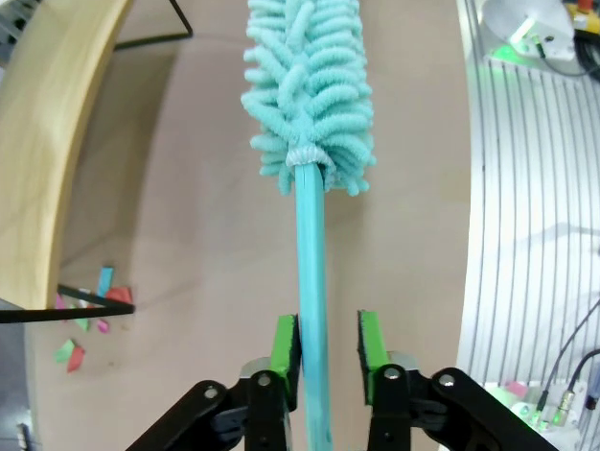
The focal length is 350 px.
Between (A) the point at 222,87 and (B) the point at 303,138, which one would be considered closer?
(B) the point at 303,138

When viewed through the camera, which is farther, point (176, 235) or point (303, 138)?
point (176, 235)

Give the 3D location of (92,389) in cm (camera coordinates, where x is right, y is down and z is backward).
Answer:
(-29.4, 22.7, -39.1)

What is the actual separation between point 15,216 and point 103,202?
0.554 feet

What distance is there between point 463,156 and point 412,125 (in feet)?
0.241

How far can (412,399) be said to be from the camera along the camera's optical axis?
0.304ft

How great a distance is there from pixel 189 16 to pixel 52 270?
43.1cm

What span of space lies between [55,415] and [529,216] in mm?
845

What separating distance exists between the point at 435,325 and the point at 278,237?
206mm

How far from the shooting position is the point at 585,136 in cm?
50.8

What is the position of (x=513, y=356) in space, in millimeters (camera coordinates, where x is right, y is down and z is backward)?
(345, 210, -462)

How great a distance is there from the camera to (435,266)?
1.220ft

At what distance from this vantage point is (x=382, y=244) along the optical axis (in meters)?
0.382

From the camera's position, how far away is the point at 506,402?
17.23 inches

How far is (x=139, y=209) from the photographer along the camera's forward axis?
0.423 metres

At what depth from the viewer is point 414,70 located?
0.412m

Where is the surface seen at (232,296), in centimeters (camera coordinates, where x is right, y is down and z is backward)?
(-7.8, 8.2, -39.1)

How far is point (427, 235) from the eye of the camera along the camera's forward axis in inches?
14.89

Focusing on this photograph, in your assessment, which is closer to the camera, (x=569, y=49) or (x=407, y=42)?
(x=407, y=42)

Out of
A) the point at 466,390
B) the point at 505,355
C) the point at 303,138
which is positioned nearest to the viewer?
the point at 466,390

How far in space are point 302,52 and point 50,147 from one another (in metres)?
0.273

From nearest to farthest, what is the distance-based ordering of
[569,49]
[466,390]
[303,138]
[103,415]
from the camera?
[466,390], [303,138], [103,415], [569,49]

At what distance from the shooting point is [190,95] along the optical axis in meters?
0.441
